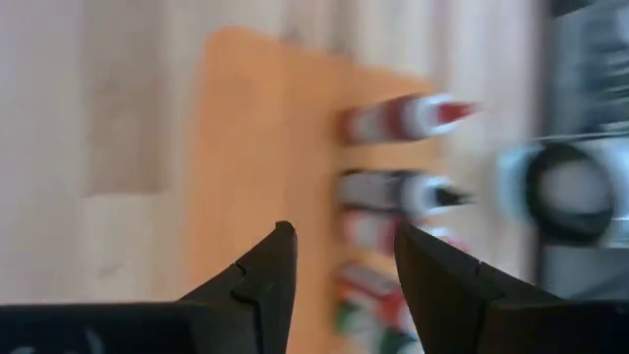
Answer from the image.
Q: What's the grasp width for the red-labelled bottle at (414,117)?
1. 65 mm
2. 32 mm
A: 2.
